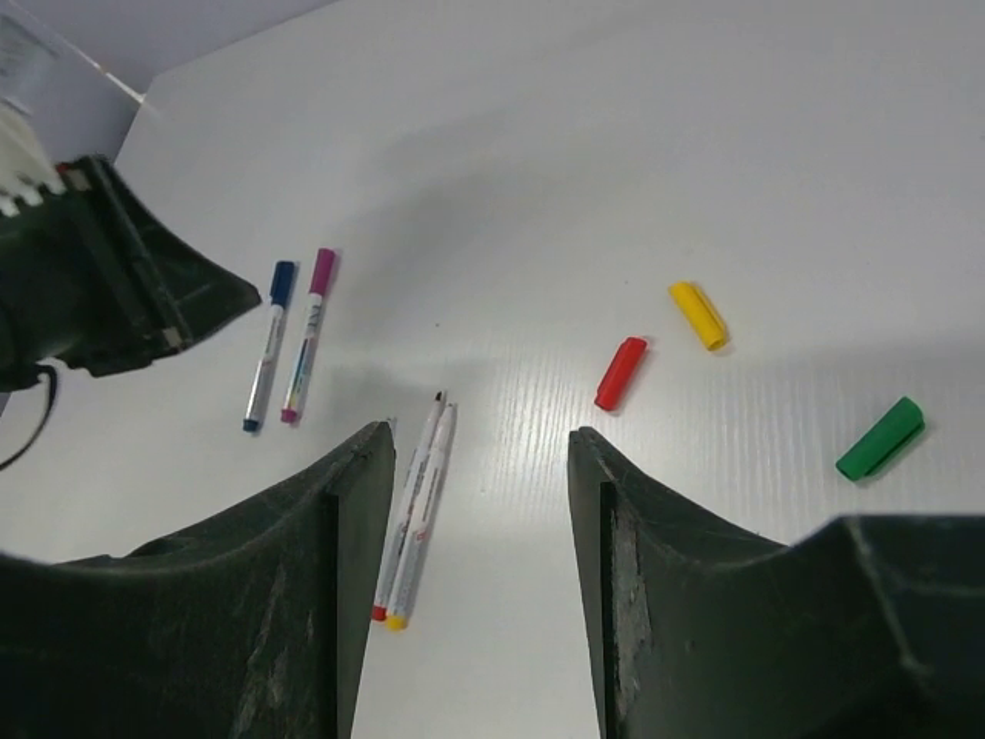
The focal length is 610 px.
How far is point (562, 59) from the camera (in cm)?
44.7
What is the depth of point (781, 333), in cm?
30.1
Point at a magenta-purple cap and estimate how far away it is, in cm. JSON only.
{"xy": [327, 257], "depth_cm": 46.6}
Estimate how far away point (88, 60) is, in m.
0.750
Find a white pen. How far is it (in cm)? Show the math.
Pixel: (397, 608)
Endpoints: (393, 628), (449, 404)
Apparent size = √((449 - 393)² + (628 - 404)²) = 231 px
True size ≈ 12.8 cm
Distance = focal length · true size / apparent size = 610 · 12.8 / 231 = 33.8 cm
